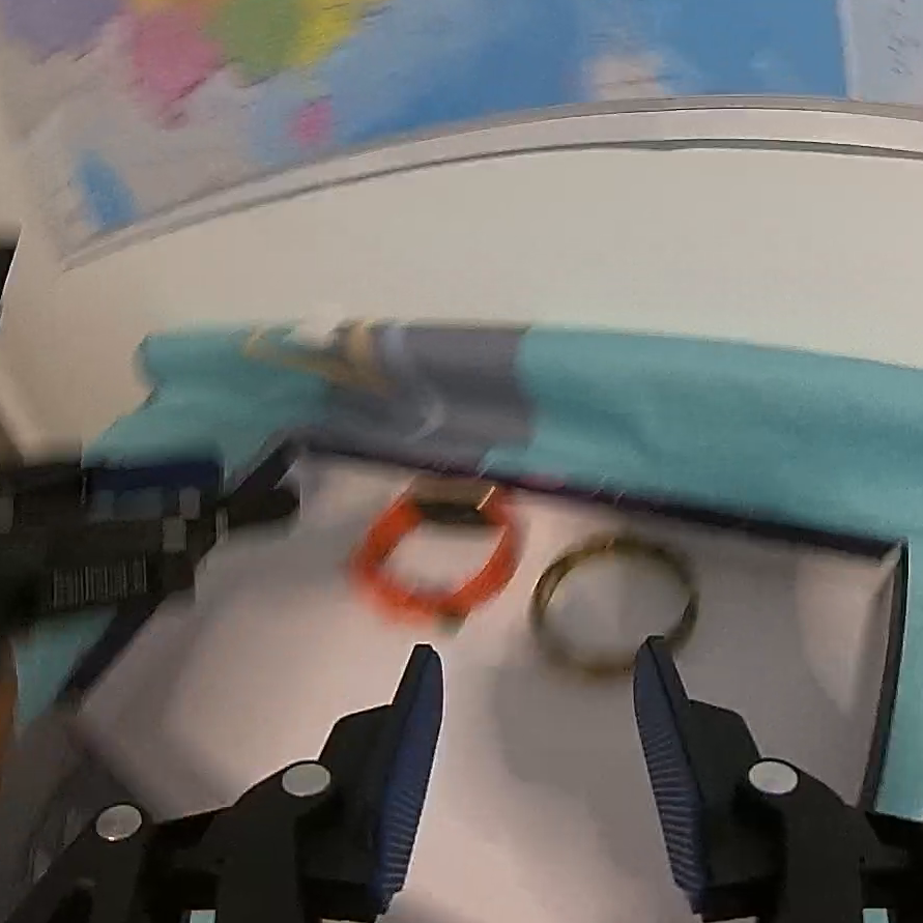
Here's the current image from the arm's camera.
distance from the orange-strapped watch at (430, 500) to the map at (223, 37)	0.311 metres.
